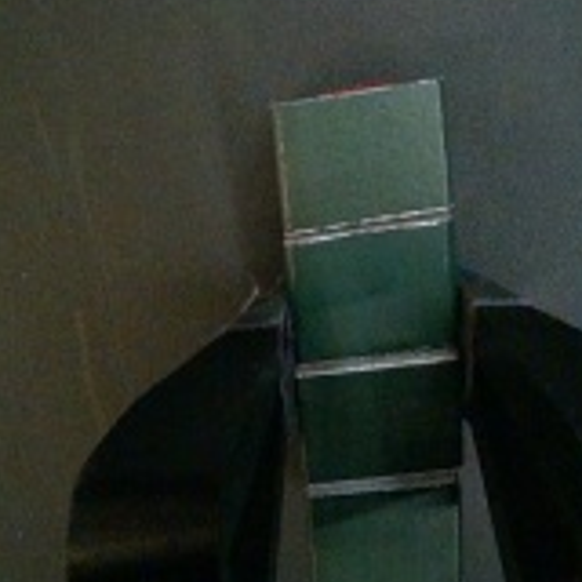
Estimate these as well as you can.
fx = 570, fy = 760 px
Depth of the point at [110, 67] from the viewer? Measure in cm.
16.4
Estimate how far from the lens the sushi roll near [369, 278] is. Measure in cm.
12.9
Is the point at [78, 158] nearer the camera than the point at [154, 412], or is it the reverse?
point at [154, 412]
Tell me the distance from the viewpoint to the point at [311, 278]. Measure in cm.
13.1
